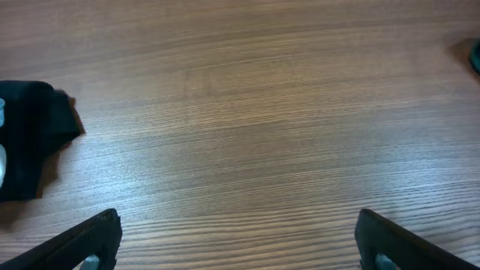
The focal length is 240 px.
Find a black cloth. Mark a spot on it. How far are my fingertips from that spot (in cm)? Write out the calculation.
Where the fingertips would meet: pixel (238, 221), depth ≈ 9.5 cm
Black cloth: pixel (40, 127), depth ≈ 32.4 cm
Ahead = object depth - fingertip depth = 32.4 - 9.5 = 22.9 cm
Right of the fingertips ≈ -26.8 cm
Down from the fingertips ≈ -4.5 cm
Distance = sqrt(ahead^2 + right^2 + down^2) = sqrt(22.9^2 + (-26.8)^2 + (-4.5)^2) = 35.5 cm
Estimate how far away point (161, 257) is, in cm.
30.9
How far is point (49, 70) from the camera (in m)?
0.386
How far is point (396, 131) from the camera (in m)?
0.359
